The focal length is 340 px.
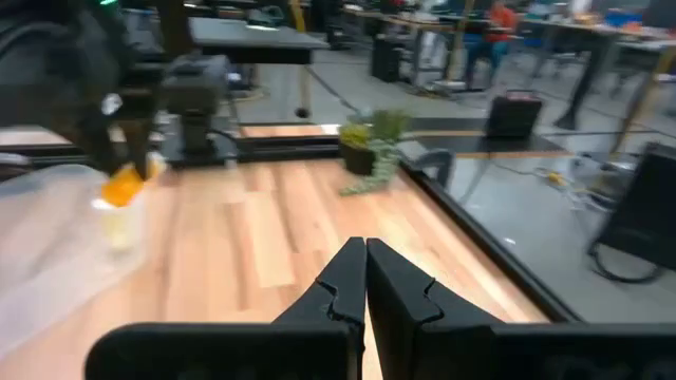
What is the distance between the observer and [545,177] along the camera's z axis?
8.894 feet

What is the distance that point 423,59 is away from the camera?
16.526 ft

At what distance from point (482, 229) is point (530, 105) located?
3.341 meters

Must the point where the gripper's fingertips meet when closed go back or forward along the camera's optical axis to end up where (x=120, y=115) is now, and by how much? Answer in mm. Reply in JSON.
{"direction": "forward", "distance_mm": 132}

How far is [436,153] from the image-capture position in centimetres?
62.4

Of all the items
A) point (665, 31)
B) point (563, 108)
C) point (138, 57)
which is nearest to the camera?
point (138, 57)

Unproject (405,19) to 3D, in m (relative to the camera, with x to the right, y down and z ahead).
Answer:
(0.908, -2.262, 4.450)

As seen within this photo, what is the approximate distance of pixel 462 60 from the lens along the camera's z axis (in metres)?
4.706

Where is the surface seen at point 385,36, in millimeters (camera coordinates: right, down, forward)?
(693, -2194, 4794)

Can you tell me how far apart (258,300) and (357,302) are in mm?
316

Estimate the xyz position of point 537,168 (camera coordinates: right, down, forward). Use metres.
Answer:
(1.703, -0.196, 2.862)

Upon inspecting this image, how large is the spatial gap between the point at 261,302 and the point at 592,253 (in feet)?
6.861

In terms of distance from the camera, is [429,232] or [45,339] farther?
[429,232]

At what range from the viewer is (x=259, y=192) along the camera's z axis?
1.773 feet

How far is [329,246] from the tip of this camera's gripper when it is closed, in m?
0.336

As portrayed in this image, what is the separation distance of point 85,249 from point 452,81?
5032 millimetres

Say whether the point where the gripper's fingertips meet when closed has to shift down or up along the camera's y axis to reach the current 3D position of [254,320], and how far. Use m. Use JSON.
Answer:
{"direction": "down", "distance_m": 0.109}

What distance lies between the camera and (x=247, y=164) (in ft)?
2.034

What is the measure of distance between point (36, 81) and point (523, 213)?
2.459 meters

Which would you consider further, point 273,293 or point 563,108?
point 563,108

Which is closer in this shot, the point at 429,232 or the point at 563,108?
the point at 429,232

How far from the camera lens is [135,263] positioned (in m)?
0.385

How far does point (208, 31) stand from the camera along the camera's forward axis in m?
1.033

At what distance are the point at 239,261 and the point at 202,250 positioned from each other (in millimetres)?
49

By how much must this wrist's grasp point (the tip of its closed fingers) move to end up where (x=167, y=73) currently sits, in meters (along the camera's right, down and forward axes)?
(-0.131, -0.103, 0.132)

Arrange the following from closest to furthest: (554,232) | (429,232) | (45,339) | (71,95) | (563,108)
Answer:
(71,95), (45,339), (429,232), (554,232), (563,108)

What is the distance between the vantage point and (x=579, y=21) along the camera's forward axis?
4.377m
